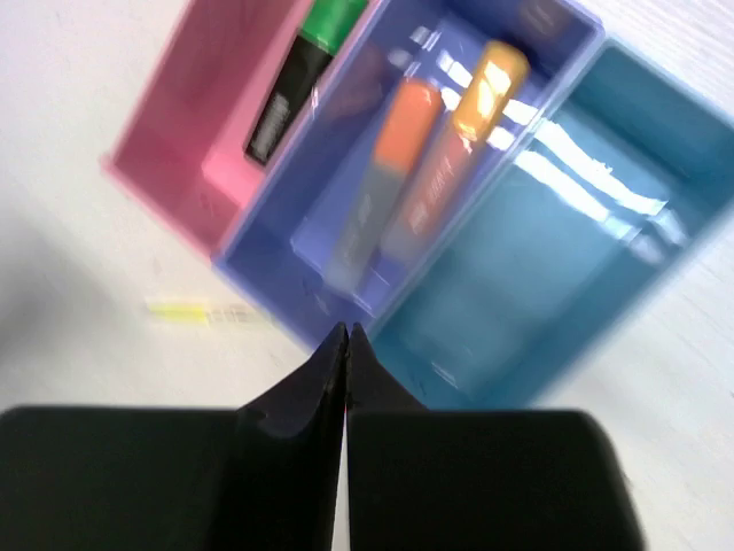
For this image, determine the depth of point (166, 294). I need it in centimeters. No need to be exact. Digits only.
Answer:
30
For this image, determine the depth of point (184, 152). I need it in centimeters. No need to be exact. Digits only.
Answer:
25
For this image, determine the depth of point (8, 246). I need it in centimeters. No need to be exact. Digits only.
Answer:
33
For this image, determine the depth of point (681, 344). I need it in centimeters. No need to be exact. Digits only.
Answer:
23
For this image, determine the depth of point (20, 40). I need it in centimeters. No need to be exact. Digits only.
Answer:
30
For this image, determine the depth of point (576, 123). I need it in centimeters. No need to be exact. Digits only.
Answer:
22
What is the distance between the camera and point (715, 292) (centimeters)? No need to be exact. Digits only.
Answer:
22
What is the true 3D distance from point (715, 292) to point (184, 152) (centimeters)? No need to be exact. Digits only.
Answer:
29
